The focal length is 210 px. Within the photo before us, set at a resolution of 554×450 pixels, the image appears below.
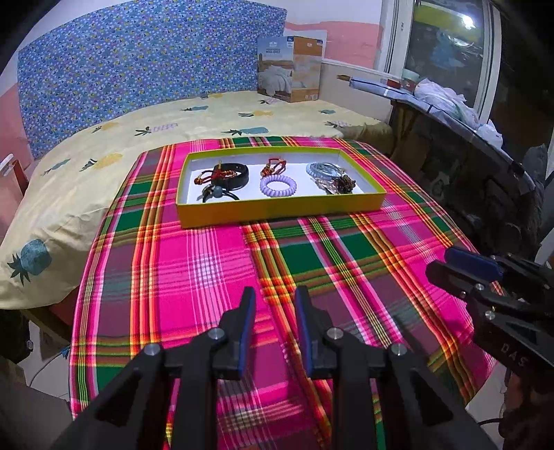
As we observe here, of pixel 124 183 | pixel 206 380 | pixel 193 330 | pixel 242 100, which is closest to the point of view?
pixel 206 380

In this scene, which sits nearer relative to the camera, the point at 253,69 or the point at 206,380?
the point at 206,380

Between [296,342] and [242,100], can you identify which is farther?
[242,100]

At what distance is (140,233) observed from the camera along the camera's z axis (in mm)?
218

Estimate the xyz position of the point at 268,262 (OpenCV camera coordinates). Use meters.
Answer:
(-0.006, 0.024, 0.210)

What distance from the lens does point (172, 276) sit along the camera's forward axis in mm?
185

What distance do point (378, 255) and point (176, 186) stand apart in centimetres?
29.7

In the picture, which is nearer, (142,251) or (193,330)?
(193,330)

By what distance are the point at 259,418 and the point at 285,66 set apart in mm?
1609

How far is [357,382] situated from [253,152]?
349 millimetres

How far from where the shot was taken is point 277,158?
13.93 inches

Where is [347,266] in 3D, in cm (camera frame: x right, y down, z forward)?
(7.8, 3.0, 21.5)

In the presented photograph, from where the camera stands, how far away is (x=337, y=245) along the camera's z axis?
236 millimetres

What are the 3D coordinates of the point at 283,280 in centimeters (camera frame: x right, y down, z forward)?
(0.9, 4.0, 19.7)

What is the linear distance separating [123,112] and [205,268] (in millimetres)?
1366

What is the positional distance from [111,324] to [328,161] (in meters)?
0.41

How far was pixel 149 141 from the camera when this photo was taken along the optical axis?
61.9cm

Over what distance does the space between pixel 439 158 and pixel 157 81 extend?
1837 mm

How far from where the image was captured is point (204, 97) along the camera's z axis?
116.1cm

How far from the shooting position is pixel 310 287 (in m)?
0.19

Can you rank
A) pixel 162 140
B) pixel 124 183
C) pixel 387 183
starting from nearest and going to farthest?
pixel 124 183 < pixel 387 183 < pixel 162 140

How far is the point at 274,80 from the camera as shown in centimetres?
123.3

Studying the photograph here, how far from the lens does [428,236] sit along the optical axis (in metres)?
0.27
